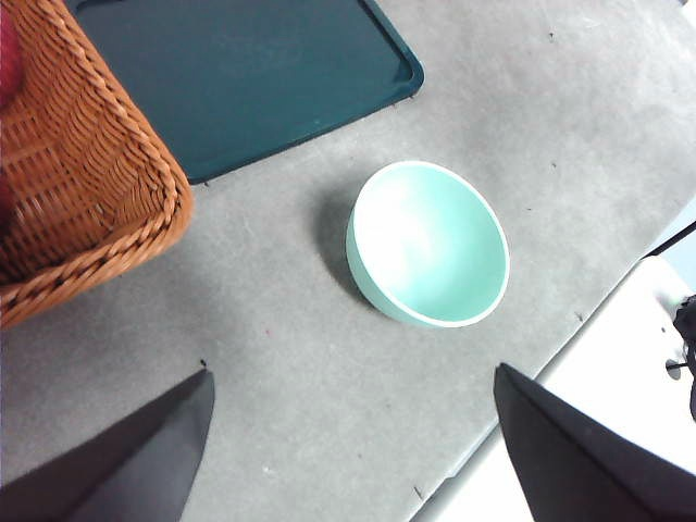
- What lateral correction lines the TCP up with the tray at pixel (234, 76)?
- In the left-right direction, the tray at pixel (234, 76) is displaced from the claw by 3.7 inches to the left.
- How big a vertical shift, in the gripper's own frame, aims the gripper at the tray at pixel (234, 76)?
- In the wrist camera image, the vertical offset of the tray at pixel (234, 76) from the gripper's pointing line is 2.8 inches up.
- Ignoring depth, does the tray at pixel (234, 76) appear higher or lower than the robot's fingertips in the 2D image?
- The tray at pixel (234, 76) is higher in the 2D image.
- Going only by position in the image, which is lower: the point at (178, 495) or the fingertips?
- The point at (178, 495) is lower in the image.
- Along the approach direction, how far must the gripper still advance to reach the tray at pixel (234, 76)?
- To be level with the tray at pixel (234, 76), the gripper must still advance 11.7 inches.
